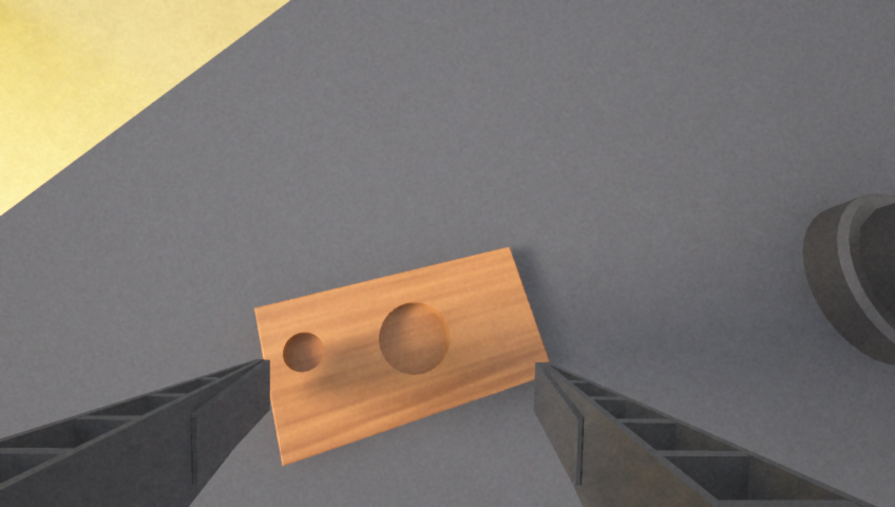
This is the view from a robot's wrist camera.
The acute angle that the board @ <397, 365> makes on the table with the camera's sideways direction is 17°.
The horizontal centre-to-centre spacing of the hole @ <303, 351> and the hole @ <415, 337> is 1.6 in.
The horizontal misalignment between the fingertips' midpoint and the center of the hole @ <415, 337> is 0.7 in.
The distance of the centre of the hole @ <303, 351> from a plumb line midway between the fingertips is 1.5 in.
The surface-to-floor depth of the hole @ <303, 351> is 0.3 in.
